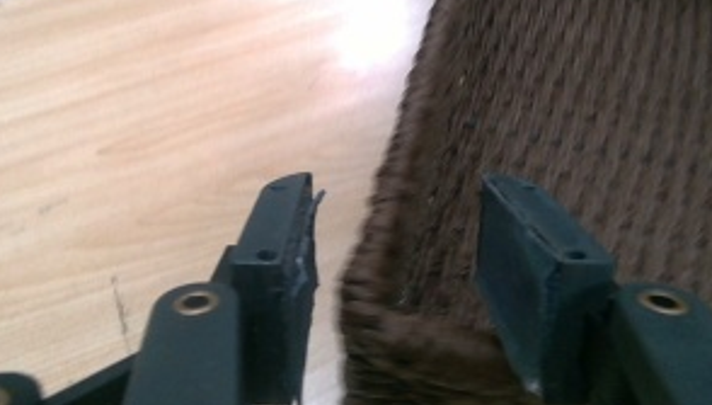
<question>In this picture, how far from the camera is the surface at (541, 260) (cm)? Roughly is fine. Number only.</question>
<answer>8</answer>
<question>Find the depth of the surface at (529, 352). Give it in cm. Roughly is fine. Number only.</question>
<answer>8</answer>
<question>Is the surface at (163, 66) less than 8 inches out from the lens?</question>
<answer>No.</answer>
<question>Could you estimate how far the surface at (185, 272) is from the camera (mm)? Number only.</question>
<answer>240</answer>
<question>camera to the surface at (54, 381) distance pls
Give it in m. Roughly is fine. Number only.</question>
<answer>0.21</answer>
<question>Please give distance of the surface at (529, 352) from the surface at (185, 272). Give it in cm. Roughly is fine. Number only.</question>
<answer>19</answer>
